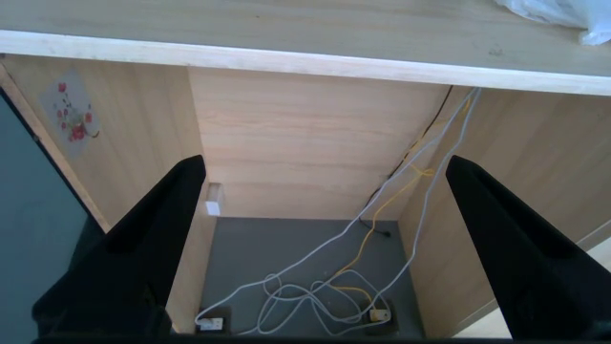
Measured from the camera, the point at column 415, row 32 is 294 mm away.
Measured from the camera, the point at column 562, row 125 is 582 mm away.
Measured from the camera, the point at column 336, row 260 is 1154 mm away.
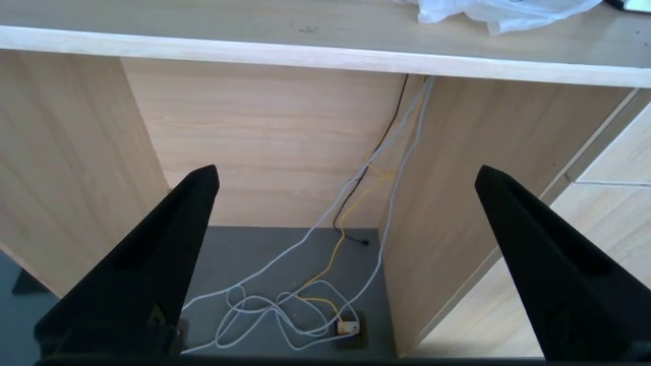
Measured from the camera, the point at column 173, row 139 is 943 mm away.
Measured from the camera, the point at column 623, row 255 is 544 mm away.
Measured from the camera, the point at column 135, row 144 is 860 mm away.
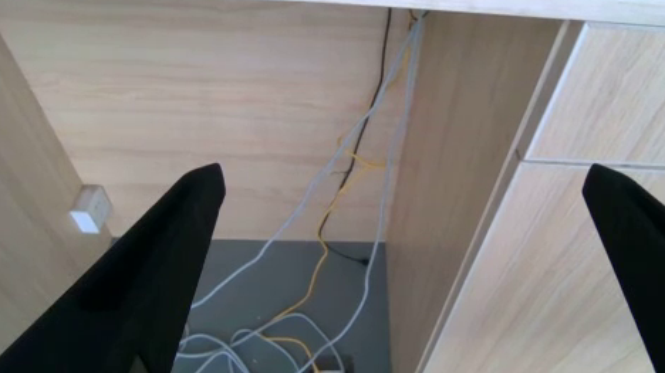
Measured from the camera, the point at column 68, row 247 is 1082 mm away.
Measured from the camera, the point at column 661, row 31 is 291 mm away.
Measured from the camera, the point at column 54, row 4 is 835 mm away.
